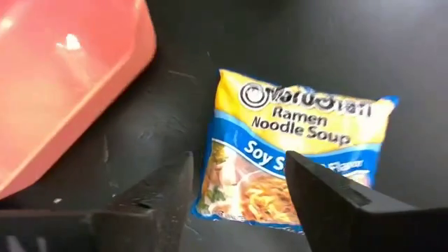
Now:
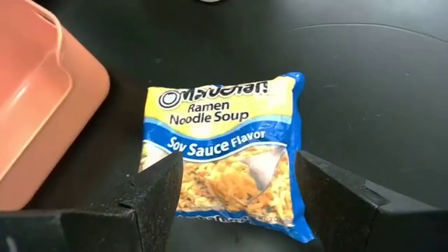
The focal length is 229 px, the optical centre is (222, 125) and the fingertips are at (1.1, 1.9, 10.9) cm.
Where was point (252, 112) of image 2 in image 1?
[355, 137]
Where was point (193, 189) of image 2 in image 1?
[275, 204]
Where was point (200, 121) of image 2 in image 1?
[289, 131]
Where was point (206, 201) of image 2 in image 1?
[286, 217]
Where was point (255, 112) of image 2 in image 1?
[358, 138]
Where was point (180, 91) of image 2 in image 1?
[263, 86]
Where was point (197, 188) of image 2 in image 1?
[279, 204]
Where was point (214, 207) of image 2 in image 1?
[291, 222]
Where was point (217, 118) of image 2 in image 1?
[311, 134]
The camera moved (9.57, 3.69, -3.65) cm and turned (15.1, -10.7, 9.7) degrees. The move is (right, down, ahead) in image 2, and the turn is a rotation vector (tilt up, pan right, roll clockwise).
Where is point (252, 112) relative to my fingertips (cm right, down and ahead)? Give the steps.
Match in image 1: (355, 137)
Lens distortion: small
Corrected for the turn = (355, 137) rotated by (-15.1, 10.7, -9.7) degrees = (433, 174)
Disparity in x = 433 − 252 = 181 px
Pixels from centre = 433 − 222 = 211 px
Depth = (focal length × move right − pixels from centre × move ahead) ÷ disparity = (229 × 9.57 − 211 × (-3.65)) ÷ 181 = (2191.53 − (-770.15)) ÷ 181 = 2961.68 ÷ 181 = 16.4 cm
Right of the camera = (x − centre x) × depth ÷ focal length = (252 − 222) × 16.4 ÷ 229 = 2.1 cm
Down from the camera = (y − centre y) × depth ÷ focal length = (112 − 125) × 16.4 ÷ 229 = -0.9 cm
Offset = (right, down, depth) − fingertips = (2.1, -0.9, 16.4) − (1.1, 1.9, 10.9) = (1.0, -2.8, 5.5) cm
Between the fingers? no
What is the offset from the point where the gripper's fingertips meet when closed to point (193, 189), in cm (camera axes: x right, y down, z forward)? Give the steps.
Match in image 1: (275, 204)
Lens distortion: small
Corrected for the turn = (275, 204) rotated by (-15.1, 10.7, -9.7) degrees = (356, 273)
Disparity in x = 356 − 193 = 163 px
Pixels from centre = 356 − 222 = 134 px
Depth = (focal length × move right − pixels from centre × move ahead) ÷ disparity = (229 × 9.57 − 134 × (-3.65)) ÷ 163 = (2191.53 − (-489.1)) ÷ 163 = 2680.63 ÷ 163 = 16.4 cm
Right of the camera = (x − centre x) × depth ÷ focal length = (193 − 222) × 16.4 ÷ 229 = -2.1 cm
Down from the camera = (y − centre y) × depth ÷ focal length = (189 − 125) × 16.4 ÷ 229 = 4.6 cm
Offset = (right, down, depth) − fingertips = (-2.1, 4.6, 16.4) − (1.1, 1.9, 10.9) = (-3.2, 2.7, 5.5) cm
Between the fingers? no
